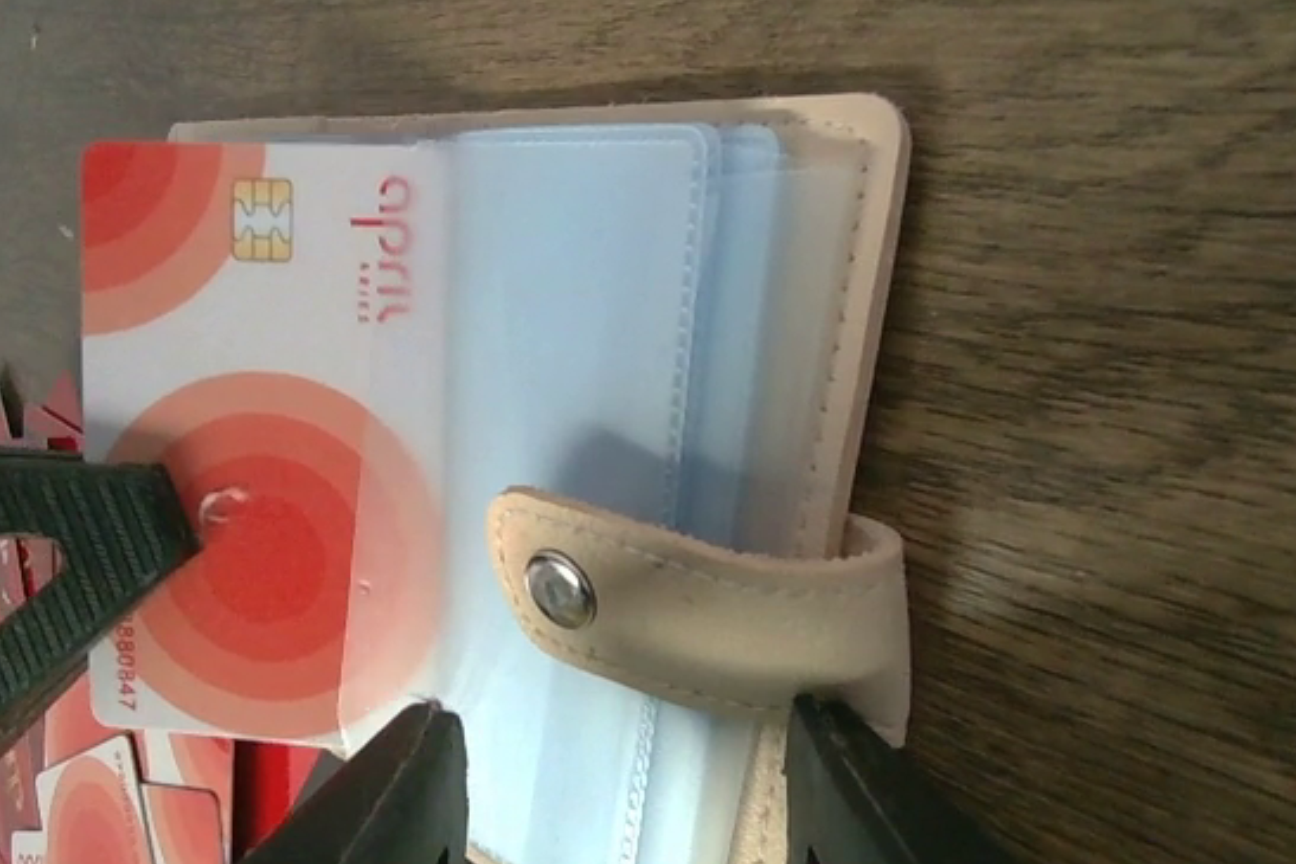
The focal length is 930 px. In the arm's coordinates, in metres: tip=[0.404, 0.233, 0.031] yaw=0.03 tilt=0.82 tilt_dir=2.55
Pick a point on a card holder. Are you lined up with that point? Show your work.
Card holder: pixel (802, 360)
Going straight down, the gripper lands at: (672, 741)
Offset right in the image ≈ 0.015 m
Offset up in the image ≈ 0.042 m
Image right, in the arm's axes = (cos(yaw), sin(yaw)) = (cos(0.03), sin(0.03)) = (1.000, 0.030)
Image up, in the arm's axes = (-sin(yaw), cos(yaw)) = (-0.030, 1.000)
Move = offset right × image right + offset up × image up = 0.015 × (1.000, 0.030) + 0.042 × (-0.030, 1.000) = (0.014, 0.042) m
Target = tip + move = (0.404, 0.233) + (0.014, 0.042) = (0.418, 0.275) m
Distance to move = √(0.014² + 0.042²) = 0.044 m
Lined up (within 0.02 m)? 0.044 ≥ 0.02, so no
